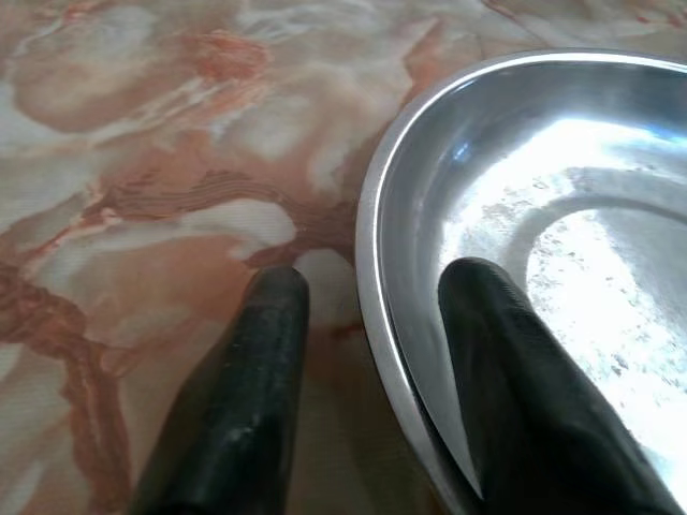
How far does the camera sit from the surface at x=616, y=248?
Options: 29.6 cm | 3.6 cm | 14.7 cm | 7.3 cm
14.7 cm
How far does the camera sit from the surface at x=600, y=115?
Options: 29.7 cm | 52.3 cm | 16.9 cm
16.9 cm
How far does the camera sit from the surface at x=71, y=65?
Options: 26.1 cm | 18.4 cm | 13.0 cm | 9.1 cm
18.4 cm
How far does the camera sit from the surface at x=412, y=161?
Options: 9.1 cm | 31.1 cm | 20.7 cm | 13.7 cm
13.7 cm
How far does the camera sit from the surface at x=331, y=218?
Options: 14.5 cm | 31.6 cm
14.5 cm
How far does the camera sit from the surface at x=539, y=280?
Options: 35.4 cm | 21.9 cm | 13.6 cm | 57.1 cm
13.6 cm
